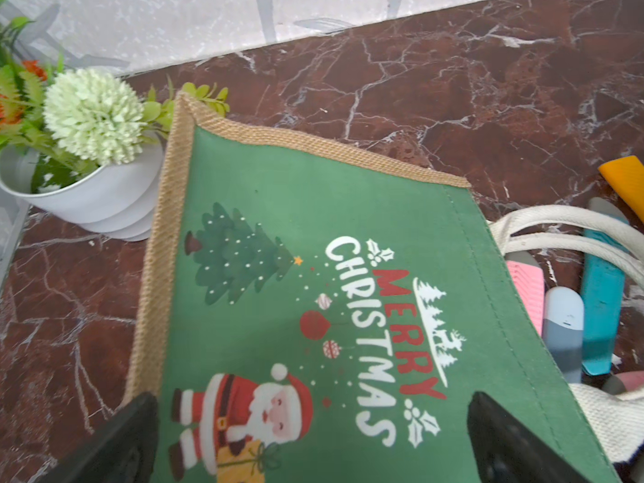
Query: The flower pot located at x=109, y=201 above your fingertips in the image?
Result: yes
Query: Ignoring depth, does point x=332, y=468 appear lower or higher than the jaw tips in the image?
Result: lower
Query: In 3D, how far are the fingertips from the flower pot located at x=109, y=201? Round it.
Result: 26 centimeters
